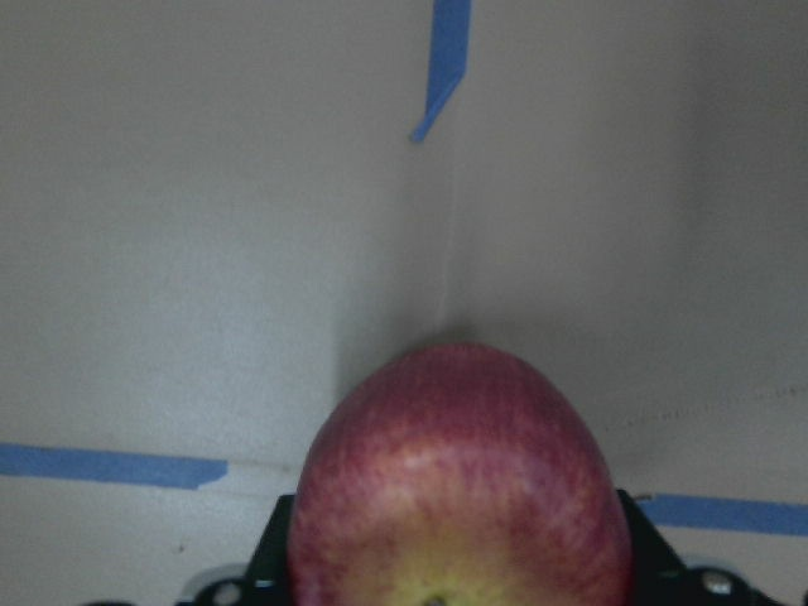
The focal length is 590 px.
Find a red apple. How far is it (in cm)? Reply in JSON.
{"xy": [457, 486], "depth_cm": 12.0}
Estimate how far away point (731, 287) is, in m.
0.16
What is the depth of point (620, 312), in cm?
16.3
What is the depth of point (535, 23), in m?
0.15
